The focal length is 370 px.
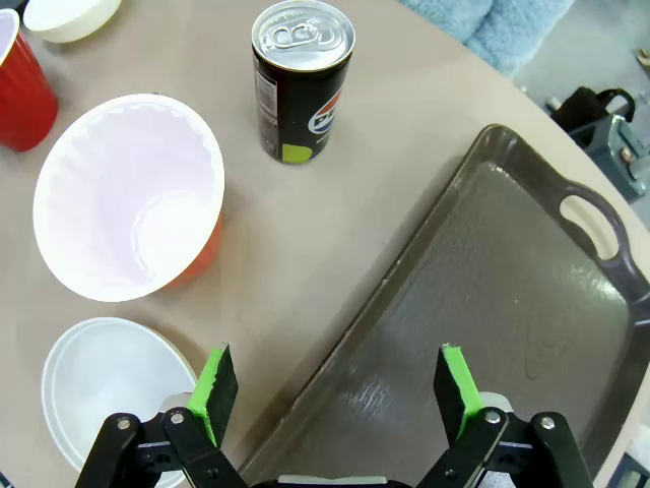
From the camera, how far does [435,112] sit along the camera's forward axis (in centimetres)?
28.8

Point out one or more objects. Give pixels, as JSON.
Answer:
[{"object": "cup", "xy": [130, 198]}]

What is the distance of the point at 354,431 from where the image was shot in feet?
0.77

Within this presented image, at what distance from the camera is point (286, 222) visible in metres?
0.26

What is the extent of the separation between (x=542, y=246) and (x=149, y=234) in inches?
12.31

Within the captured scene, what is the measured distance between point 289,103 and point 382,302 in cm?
13.8

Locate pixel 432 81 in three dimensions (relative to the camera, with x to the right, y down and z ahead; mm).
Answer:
(90, -150, 294)

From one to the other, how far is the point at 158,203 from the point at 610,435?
0.44 meters

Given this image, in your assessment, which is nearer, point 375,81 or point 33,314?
point 33,314

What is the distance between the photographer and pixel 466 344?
25.6 centimetres

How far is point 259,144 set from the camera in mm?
263

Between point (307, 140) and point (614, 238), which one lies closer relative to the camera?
point (307, 140)

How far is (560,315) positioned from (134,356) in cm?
33.8

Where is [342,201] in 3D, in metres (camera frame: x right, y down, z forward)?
(0.009, -0.036, 0.264)

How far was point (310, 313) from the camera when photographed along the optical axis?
0.816 ft

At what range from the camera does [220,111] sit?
0.862 feet

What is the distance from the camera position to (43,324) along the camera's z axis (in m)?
0.22
